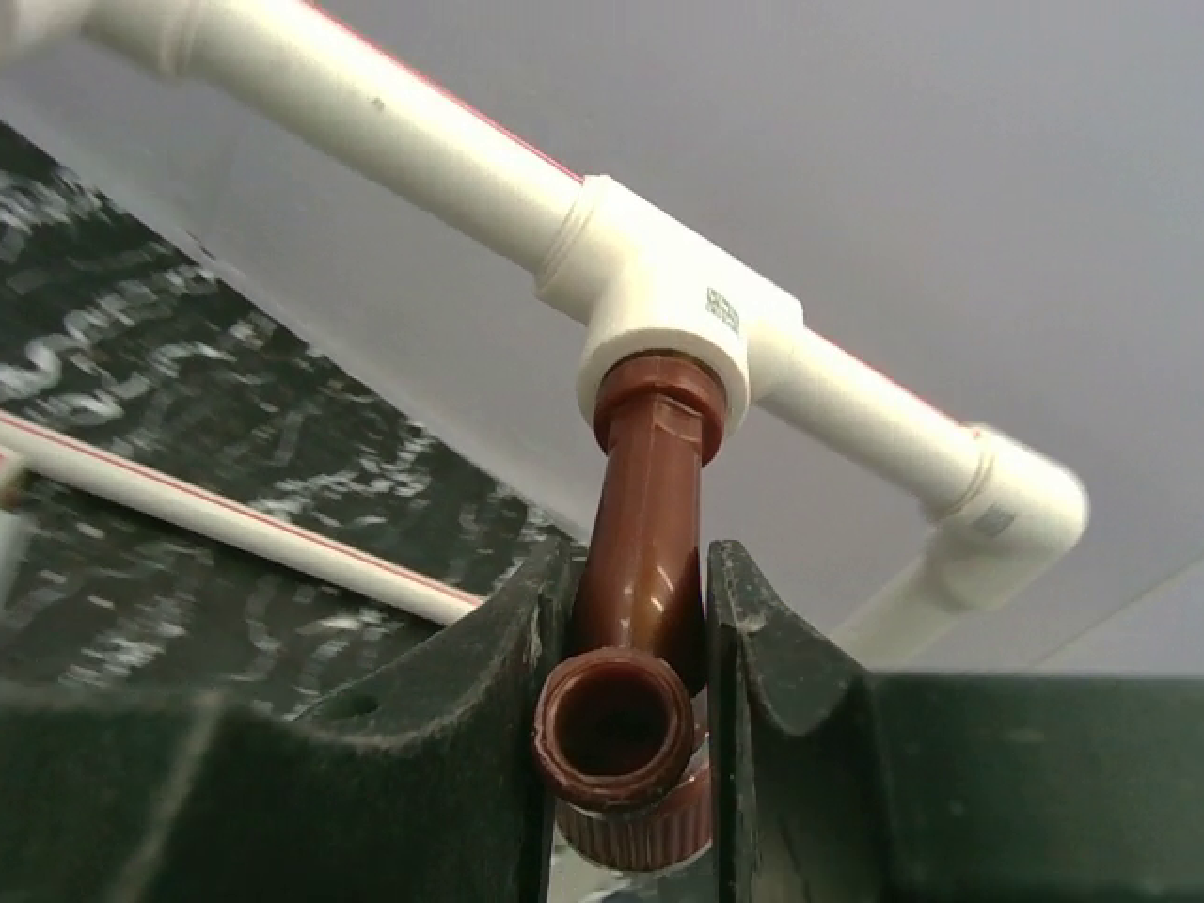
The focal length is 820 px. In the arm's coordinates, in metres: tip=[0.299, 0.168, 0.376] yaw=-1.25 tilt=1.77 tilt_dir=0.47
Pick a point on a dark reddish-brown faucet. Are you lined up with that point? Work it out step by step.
Dark reddish-brown faucet: pixel (644, 567)
Spot straight below the gripper: (641, 556)
Gap right in the image ≈ -0.006 m
Gap up in the image ≈ -0.016 m
Image right, in the arm's axes = (cos(yaw), sin(yaw)) = (cos(-1.25), sin(-1.25)) = (0.315, -0.949)
Image up, in the arm's axes = (-sin(yaw), cos(yaw)) = (0.949, 0.315)
Move = gap right * image right + gap up * image up = -0.006 * (0.315, -0.949) + (-0.016) * (0.949, 0.315) = (-0.017, 0.001) m
New position = tip + move = (0.299, 0.168) + (-0.017, 0.001) = (0.282, 0.169) m
Length of the move = sqrt((-0.017)^2 + 0.001^2) = 0.017 m
Lined up (within 0.02 m)? 0.017 < 0.02, so yes
